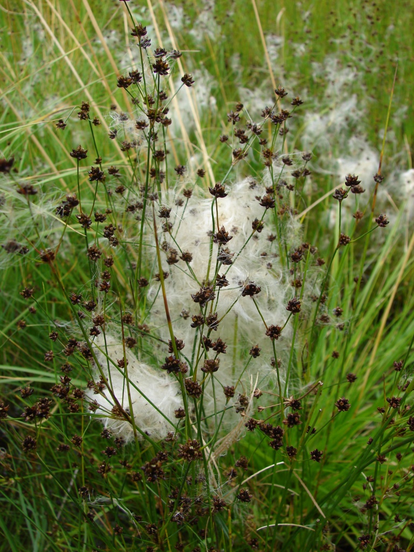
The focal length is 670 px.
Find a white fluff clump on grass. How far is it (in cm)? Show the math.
Pixel: (237, 276)
Edges: (226, 188), (235, 380)
Span in pixels = √((235 - 226)² + (380 - 188)²) = 192 px
Physical span ≈ 10.5 cm
Depth = focal length · physical span / span in pixels = 670 · 10.5 / 192 = 36.6 cm
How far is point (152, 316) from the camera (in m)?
0.379
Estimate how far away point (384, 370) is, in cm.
45.5
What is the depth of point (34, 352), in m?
0.449
